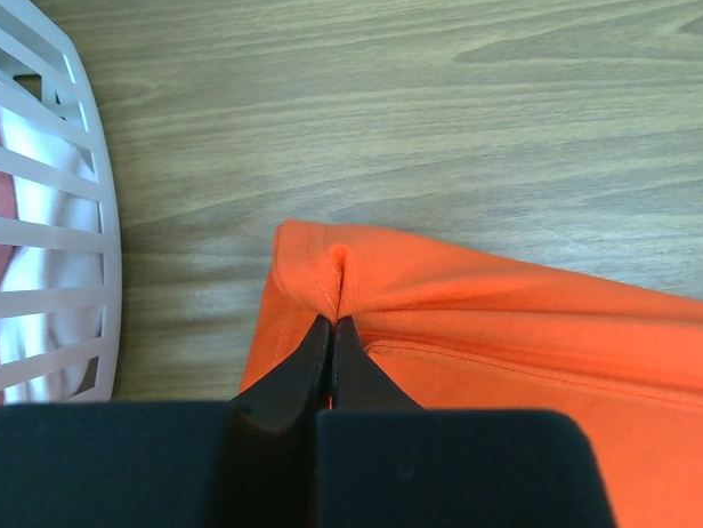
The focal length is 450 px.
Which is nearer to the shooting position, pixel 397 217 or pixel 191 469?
pixel 191 469

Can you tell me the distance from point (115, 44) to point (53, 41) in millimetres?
38

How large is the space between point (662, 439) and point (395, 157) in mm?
170

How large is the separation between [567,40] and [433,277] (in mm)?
124

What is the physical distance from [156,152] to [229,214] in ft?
0.154

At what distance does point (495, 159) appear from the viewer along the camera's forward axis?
201mm

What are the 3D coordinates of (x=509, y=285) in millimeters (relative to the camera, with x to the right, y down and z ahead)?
(65, 9, 182)

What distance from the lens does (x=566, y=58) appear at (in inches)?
7.82

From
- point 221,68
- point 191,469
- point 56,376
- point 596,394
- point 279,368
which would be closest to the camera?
point 191,469

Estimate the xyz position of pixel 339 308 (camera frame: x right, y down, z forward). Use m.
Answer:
(-0.005, 0.017, 0.176)

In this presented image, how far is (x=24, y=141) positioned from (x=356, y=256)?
0.124 meters

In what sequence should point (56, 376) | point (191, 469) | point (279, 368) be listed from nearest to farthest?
point (191, 469) < point (279, 368) < point (56, 376)

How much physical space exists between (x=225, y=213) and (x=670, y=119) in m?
0.205

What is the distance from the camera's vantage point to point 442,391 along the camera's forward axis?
0.630 feet

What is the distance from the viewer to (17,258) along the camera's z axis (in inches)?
5.81

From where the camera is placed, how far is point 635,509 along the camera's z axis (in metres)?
0.193

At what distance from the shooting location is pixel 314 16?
0.209 metres

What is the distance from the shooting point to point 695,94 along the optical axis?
194mm

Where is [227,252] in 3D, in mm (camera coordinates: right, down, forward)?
(-58, -6, 211)

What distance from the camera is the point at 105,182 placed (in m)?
0.193

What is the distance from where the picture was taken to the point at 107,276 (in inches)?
7.39

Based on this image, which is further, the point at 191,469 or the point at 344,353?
the point at 344,353
